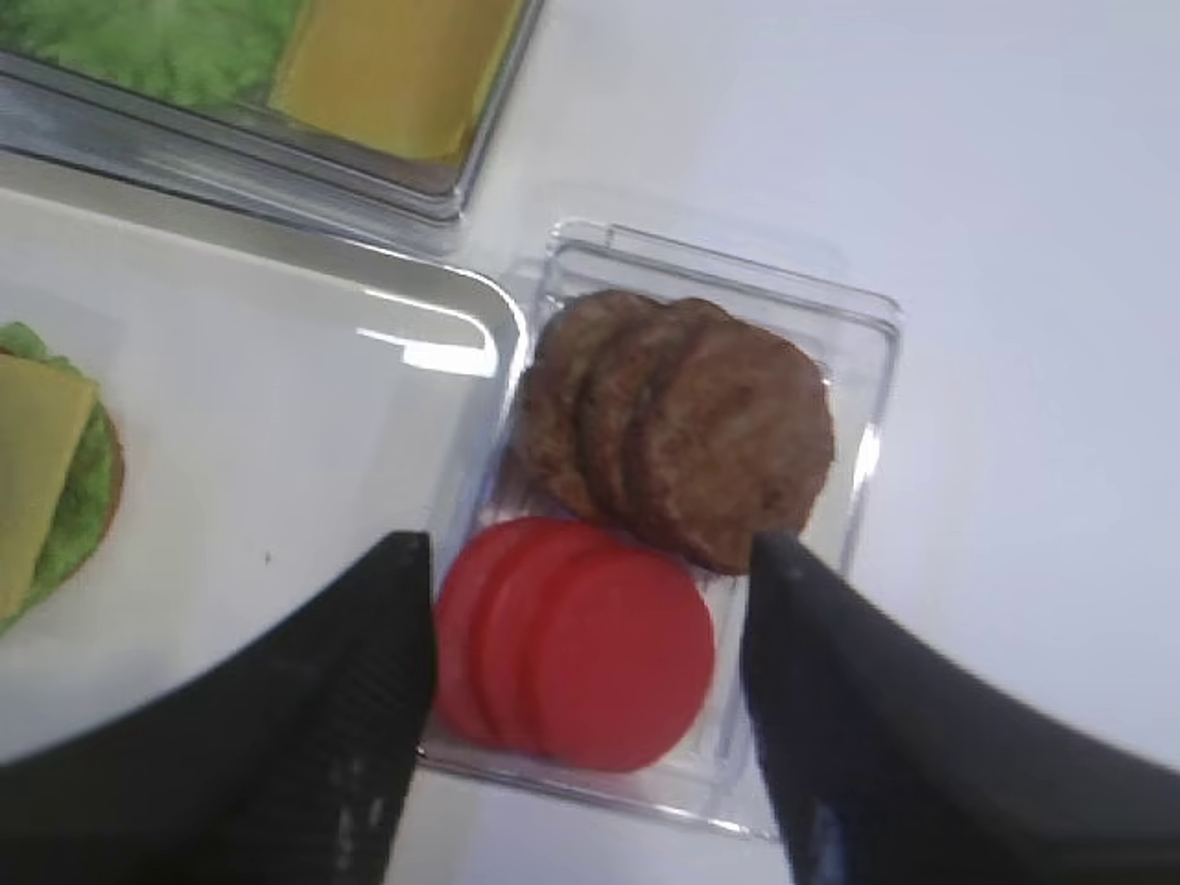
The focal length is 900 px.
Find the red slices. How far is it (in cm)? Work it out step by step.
Pixel: (581, 648)
Edges: (545, 760), (602, 529)
Size in pixels = √((602 - 545)² + (760 - 529)²) = 238 px
Actual size ≈ 8.0 cm
Distance = focal length · actual size / size in pixels = 900 · 8.0 / 238 = 30.3 cm
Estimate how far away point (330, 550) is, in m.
0.347
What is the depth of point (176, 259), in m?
0.358
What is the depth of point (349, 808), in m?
0.085
